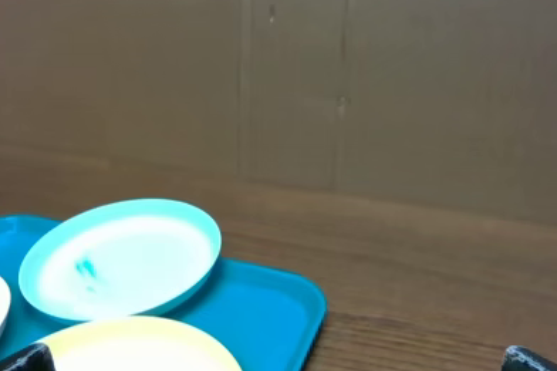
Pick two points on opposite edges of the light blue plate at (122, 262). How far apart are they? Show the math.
Actual size ≈ 18.2 cm
Opposite edges: (21, 268), (219, 251)
Size in the image = sqrt((219 - 21)^2 + (268 - 251)^2) = 199 px
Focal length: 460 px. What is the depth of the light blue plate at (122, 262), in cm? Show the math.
Distance = focal length * actual size / size in the image = 460 * 18.2 / 199 = 42.1 cm
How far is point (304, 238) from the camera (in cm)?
52.6
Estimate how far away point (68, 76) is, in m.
0.76
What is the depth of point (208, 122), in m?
0.69
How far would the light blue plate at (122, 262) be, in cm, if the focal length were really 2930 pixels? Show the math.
Distance = focal length * actual size / size in the image = 2930 * 18.2 / 199 = 268.0 cm
